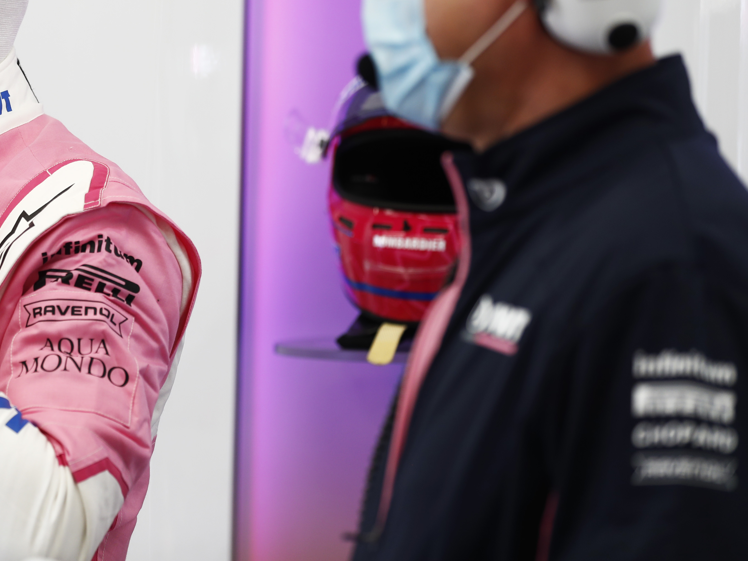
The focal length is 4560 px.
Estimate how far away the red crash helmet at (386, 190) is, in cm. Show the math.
Opposite edges: (369, 86), (392, 322)
Real size: about 21.9 cm
Size in pixels = sqrt((392 - 369)^2 + (322 - 86)^2) = 237 px
Distance from the camera = focal length * real size / size in pixels = 4560 * 21.9 / 237 = 421.4 cm
